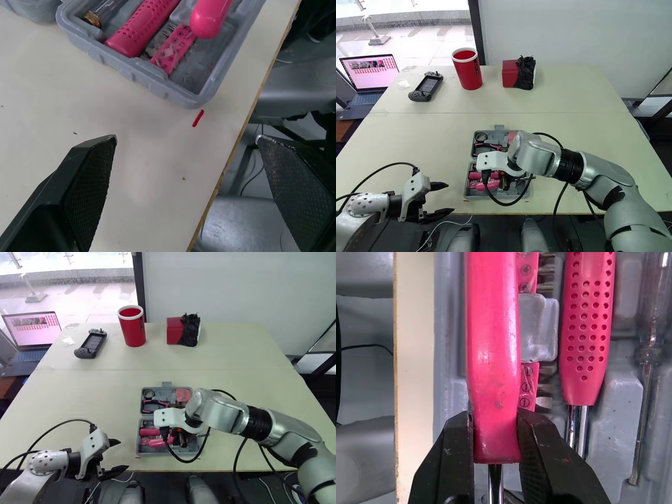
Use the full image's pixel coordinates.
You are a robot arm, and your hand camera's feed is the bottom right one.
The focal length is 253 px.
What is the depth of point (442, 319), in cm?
12.3
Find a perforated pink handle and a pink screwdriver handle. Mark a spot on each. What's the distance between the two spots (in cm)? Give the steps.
Perforated pink handle: at (586, 320), depth: about 11.1 cm
Pink screwdriver handle: at (491, 352), depth: about 8.5 cm
Difference in the image plane: about 4.8 cm
Depth difference = 11.1 - 8.5 = 2.6 cm
Total distance = sqrt(difference in the image plane^2 + depth difference^2) = sqrt(4.8^2 + 2.6^2) = 5.5 cm
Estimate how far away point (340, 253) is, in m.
0.242
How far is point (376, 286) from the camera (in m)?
0.279
